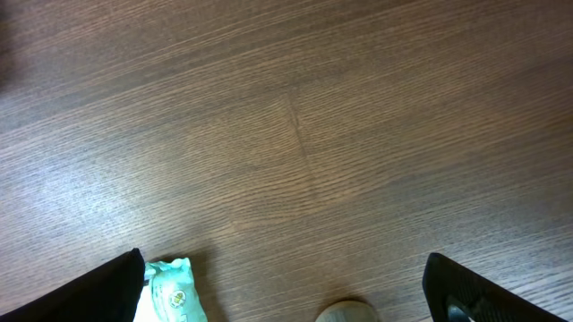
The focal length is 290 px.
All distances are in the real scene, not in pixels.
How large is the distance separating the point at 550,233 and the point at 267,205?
24.1cm

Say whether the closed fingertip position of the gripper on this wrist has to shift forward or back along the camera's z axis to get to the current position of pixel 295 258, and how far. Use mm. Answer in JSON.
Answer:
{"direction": "forward", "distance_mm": 151}

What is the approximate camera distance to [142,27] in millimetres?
247

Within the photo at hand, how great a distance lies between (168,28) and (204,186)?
0.457 feet

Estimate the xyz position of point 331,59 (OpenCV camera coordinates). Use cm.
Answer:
(4.1, -8.5, 24.6)

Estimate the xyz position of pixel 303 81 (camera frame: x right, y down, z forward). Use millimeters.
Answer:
(16, -66, 246)

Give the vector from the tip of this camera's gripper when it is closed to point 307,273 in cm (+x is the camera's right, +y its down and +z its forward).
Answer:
(2.0, 6.1, 15.1)

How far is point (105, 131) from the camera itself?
0.814 ft

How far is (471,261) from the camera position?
0.803ft

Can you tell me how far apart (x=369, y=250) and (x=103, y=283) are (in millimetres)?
214

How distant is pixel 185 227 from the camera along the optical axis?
0.812 ft

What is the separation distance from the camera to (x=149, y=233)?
24.8 centimetres

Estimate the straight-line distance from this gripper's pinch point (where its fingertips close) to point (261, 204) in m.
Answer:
0.153

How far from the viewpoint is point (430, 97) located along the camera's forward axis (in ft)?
0.804

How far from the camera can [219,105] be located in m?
0.247

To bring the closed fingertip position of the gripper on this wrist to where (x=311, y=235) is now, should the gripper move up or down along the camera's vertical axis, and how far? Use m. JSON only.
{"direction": "down", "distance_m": 0.029}

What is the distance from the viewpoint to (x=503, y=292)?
0.066 m

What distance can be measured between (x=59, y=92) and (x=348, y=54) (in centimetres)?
25.1

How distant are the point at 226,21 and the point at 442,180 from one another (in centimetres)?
22.8

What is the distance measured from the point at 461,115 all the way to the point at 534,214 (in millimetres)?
104

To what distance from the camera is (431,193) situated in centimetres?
24.5

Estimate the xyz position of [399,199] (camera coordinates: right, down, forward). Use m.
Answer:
(0.098, 0.033, 0.245)
